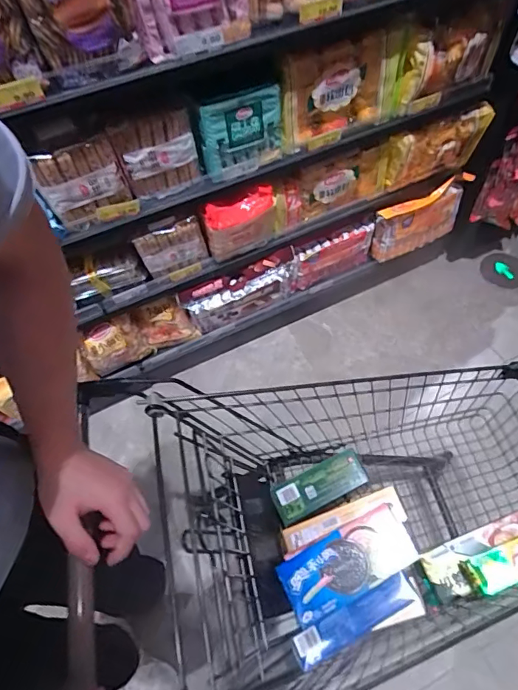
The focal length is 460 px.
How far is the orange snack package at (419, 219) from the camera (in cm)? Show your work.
Edge pixels: (371, 257), (467, 175)
Real size ~ 40.9 cm
Size in the image = sqrt((467 - 371)**2 + (257 - 175)**2) = 126 px
Depth = focal length * real size / size in the image = 460 * 40.9 / 126 = 149.3 cm
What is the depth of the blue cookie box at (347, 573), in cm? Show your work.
Edge pixels: (287, 598), (405, 526)
Real size ~ 22.4 cm
Size in the image = sqrt((405 - 287)**2 + (598 - 526)**2) = 138 px
Depth = focal length * real size / size in the image = 460 * 22.4 / 138 = 74.7 cm
